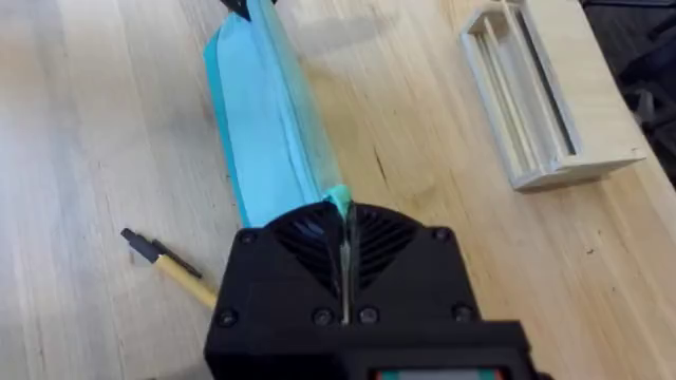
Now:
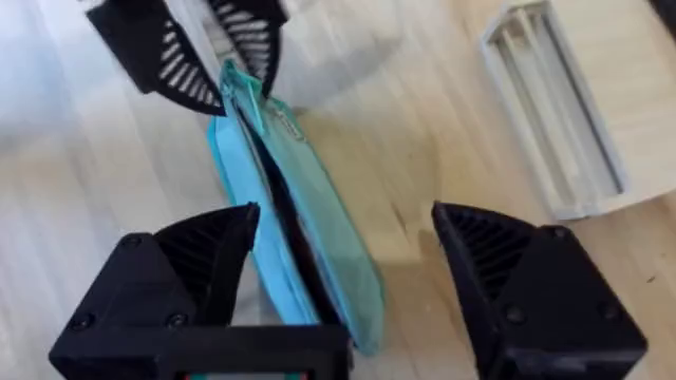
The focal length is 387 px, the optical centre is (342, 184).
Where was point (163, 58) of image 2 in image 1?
out of view
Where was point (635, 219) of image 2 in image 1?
[578, 198]
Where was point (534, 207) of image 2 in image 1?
[498, 175]
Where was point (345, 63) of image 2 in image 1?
[344, 23]
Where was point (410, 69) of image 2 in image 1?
[401, 41]
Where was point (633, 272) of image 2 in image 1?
[576, 243]
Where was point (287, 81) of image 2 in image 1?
[288, 25]
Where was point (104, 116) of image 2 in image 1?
[89, 14]
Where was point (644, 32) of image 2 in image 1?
[592, 42]
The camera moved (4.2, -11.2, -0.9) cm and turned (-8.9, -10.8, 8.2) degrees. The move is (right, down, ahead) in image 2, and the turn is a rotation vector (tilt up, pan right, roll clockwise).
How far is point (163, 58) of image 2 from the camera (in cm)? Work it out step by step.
Match in image 1: out of view, so can't triangulate
Depth ≈ 23.3 cm
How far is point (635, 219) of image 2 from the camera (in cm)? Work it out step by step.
Match in image 1: (578, 198)
Lens distortion: small
Without the rotation = (578, 198) rotated by (8.9, 10.8, -8.2) degrees = (692, 90)
Disparity in y = 90 - 219 = -129 px
Pixels from centre = 90 - 184 = -94 px
Depth = (focal length · move down - pixels from centre · move ahead) / disparity = (387 · (-11.2) - (-94) · (-0.9)) / (-129) = (-4334.4 - 84.6) / (-129) = -4419 / (-129) = 34.3 cm
